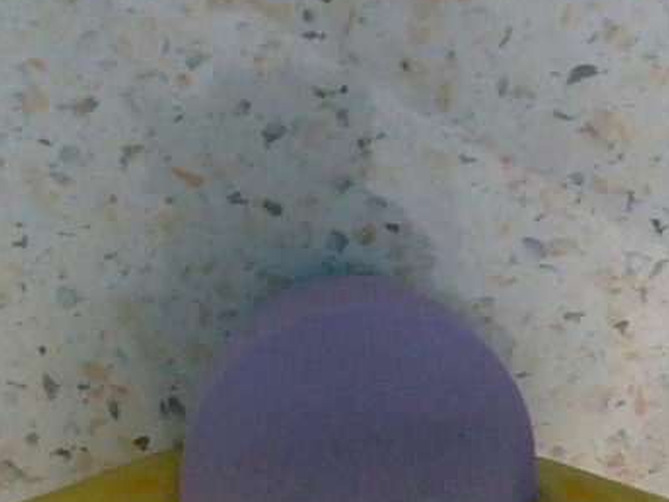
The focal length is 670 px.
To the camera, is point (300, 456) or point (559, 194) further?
point (559, 194)

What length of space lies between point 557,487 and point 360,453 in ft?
0.078

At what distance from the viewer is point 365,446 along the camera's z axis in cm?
6.7

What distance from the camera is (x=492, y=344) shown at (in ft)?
0.320

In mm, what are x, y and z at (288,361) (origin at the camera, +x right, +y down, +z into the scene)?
(-5, 11, 68)

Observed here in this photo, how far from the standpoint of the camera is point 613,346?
0.100 m

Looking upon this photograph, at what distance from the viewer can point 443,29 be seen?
9.0 centimetres

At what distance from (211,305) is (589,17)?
67mm

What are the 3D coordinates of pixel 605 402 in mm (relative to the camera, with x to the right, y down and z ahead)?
(42, 23, 101)

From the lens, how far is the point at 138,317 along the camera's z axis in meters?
0.091

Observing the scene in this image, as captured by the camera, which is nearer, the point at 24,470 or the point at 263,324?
the point at 263,324

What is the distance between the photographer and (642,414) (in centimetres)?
10.2

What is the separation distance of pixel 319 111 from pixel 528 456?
0.167 ft

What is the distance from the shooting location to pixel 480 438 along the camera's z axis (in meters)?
0.068

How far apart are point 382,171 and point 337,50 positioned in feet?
0.057

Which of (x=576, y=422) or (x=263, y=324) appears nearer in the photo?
(x=263, y=324)

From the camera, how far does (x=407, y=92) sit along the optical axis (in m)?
0.091

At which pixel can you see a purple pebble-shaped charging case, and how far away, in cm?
(358,402), 6.7 cm
